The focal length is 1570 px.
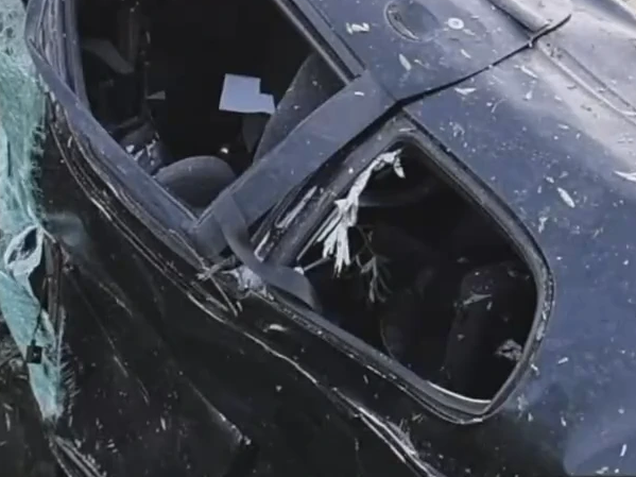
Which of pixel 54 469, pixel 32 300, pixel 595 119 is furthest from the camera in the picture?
pixel 54 469

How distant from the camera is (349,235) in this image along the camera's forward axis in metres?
3.31

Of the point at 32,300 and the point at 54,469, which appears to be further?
the point at 54,469

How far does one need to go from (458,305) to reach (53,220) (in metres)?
1.04

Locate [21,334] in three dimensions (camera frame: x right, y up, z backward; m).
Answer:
(-0.75, -0.24, -3.93)

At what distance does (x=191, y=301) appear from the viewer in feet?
10.6

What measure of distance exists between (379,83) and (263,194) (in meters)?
0.33

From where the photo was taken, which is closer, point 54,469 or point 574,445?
point 574,445

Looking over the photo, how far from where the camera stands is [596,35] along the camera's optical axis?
136 inches

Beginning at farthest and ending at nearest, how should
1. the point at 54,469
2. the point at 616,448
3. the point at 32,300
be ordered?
1. the point at 54,469
2. the point at 32,300
3. the point at 616,448

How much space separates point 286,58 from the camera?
4.35 m

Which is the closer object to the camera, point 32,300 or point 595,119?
point 595,119

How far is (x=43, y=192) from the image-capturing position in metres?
3.71

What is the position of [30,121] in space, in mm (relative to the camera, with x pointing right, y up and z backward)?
(-691, 280, -3725)

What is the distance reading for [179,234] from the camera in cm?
322

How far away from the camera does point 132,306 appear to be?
138 inches

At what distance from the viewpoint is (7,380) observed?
5013 mm

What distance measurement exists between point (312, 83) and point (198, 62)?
1113 mm

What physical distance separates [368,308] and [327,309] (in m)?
0.20

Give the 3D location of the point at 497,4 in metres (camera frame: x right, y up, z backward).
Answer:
(0.39, 0.51, -3.43)

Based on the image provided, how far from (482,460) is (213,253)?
2.36 ft

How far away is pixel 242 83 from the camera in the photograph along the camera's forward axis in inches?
169

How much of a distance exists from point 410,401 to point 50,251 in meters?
1.23
